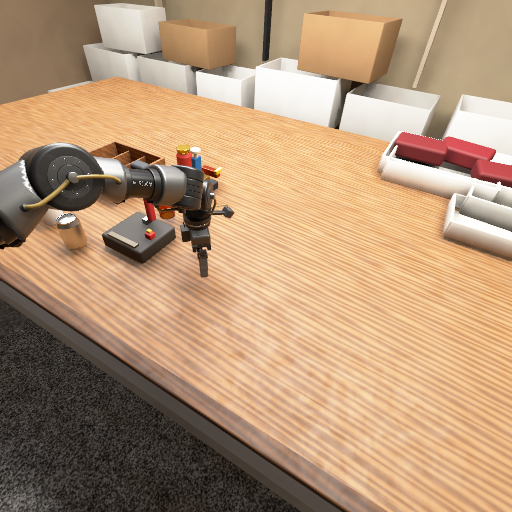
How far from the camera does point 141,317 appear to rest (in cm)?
77.2

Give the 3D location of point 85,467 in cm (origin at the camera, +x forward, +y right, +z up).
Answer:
(127.2, -69.5, -86.3)

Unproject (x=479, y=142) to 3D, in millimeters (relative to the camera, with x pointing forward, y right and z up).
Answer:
(2109, 1511, 767)

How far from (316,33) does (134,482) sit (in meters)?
2.889

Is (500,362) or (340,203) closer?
(500,362)

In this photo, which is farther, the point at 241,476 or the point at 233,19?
the point at 233,19

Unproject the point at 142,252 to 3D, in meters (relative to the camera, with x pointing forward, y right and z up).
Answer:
(0.881, -0.321, 0.010)

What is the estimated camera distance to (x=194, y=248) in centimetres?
77.7

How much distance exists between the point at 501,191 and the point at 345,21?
5.543 ft

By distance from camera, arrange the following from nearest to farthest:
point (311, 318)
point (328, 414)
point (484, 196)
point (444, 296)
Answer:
point (328, 414) → point (311, 318) → point (444, 296) → point (484, 196)

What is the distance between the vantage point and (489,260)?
0.992 metres

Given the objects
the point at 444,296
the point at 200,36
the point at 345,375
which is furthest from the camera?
the point at 200,36

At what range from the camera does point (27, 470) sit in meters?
1.256

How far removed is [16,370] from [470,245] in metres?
2.070

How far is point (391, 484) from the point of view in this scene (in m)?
0.541

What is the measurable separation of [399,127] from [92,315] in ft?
7.930

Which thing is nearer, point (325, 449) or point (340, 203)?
point (325, 449)

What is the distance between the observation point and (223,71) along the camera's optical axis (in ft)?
10.609

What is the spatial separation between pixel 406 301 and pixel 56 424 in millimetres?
1534

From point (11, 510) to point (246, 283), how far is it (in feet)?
4.188

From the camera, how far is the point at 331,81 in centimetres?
235.4

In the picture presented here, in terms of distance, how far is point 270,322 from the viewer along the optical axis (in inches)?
30.64

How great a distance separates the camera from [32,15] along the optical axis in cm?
314.0
